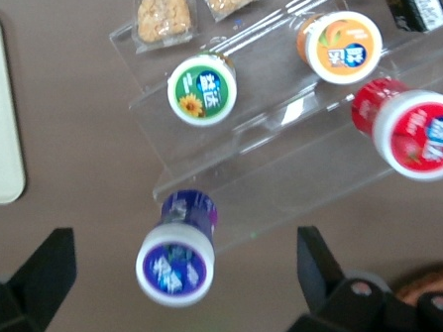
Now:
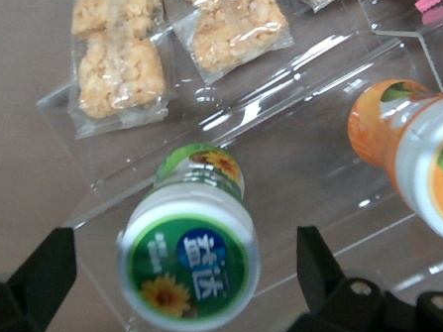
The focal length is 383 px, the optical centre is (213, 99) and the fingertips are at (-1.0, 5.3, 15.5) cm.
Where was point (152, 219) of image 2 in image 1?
[184, 66]
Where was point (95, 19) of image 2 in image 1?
out of view
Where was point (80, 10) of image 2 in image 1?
out of view
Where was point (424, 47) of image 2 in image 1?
out of view
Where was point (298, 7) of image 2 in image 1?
out of view
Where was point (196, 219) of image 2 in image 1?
[206, 66]
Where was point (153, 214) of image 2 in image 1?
[185, 64]
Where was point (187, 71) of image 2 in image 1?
[205, 14]
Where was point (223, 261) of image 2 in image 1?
[218, 87]
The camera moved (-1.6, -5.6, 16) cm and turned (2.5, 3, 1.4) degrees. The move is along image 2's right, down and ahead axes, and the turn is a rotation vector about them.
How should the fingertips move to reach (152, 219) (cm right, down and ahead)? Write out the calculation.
Match in image 1: (184, 66)
Lens distortion: small
Corrected for the turn = (184, 66) rotated by (-2.5, -3, -1.4) degrees = (163, 84)
Parallax in y = 84 - 219 = -135 px
Pixels from centre = 84 - 99 = -15 px
Depth = (focal length × move down - pixels from centre × move ahead) / parallax = (383 × (-5.6) - (-15) × 16) / (-135) = (-2144.8 - (-240)) / (-135) = -1904.8 / (-135) = 14.1 cm
Right of the camera = (x - centre x) × depth / focal length = (152 - 213) × 14.1 / 383 = -2.2 cm
Down from the camera = (y - centre y) × depth / focal length = (219 - 99) × 14.1 / 383 = 4.4 cm
From the fingertips = (right, down, depth) - fingertips = (-2.2, 4.4, 14.1) - (-1.0, 5.3, 15.5) = (-1.2, -0.9, -1.4) cm
If I closed now, would that point be between the fingertips? maybe
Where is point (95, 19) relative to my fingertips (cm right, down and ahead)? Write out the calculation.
Match in image 1: out of view, so can't triangulate
Depth ≈ 26.6 cm
Right of the camera = (x - centre x) × depth / focal length = (95 - 213) × 26.6 / 383 = -8.2 cm
Down from the camera = (y - centre y) × depth / focal length = (19 - 99) × 26.6 / 383 = -5.6 cm
From the fingertips = (right, down, depth) - fingertips = (-8.2, -5.6, 26.6) - (-1.0, 5.3, 15.5) = (-7.2, -10.9, 11.1) cm
If I closed now, would that point be between the fingertips? no
